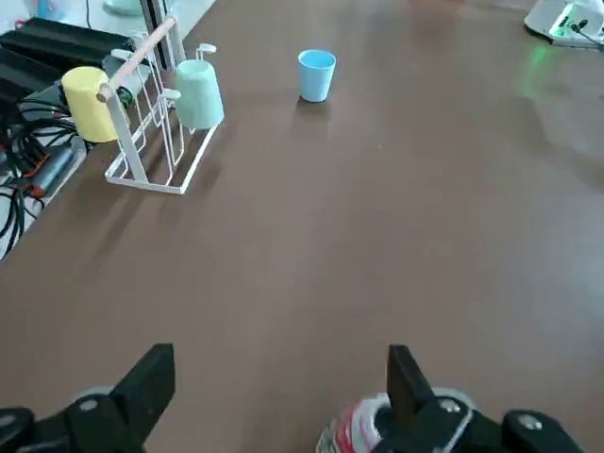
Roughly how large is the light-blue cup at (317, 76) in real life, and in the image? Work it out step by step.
Real size ≈ 10.6 cm
Opposite edges: (317, 50), (317, 102)
Size in pixels = 102 − 50 = 52 px
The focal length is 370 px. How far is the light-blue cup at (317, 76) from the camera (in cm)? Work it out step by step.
Depth = focal length × real size / size in pixels = 370 × 10.6 / 52 = 75.4 cm
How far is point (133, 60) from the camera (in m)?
0.505
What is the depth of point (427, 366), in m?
0.453
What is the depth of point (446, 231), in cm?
59.0
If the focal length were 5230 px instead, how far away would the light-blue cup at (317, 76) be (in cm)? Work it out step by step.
Depth = focal length × real size / size in pixels = 5230 × 10.6 / 52 = 1066.1 cm
